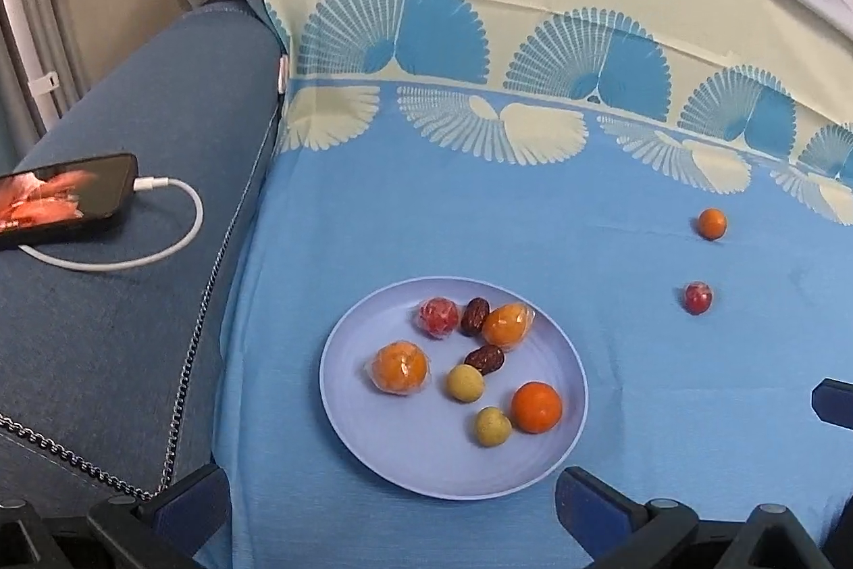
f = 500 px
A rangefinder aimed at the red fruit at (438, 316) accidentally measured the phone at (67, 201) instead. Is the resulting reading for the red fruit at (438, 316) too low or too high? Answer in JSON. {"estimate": "too low"}
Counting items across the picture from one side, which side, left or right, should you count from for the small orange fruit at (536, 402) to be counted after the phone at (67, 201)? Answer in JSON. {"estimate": "left"}
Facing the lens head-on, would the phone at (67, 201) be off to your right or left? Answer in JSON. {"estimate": "right"}
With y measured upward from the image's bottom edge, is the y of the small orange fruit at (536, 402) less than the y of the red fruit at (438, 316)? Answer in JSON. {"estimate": "yes"}
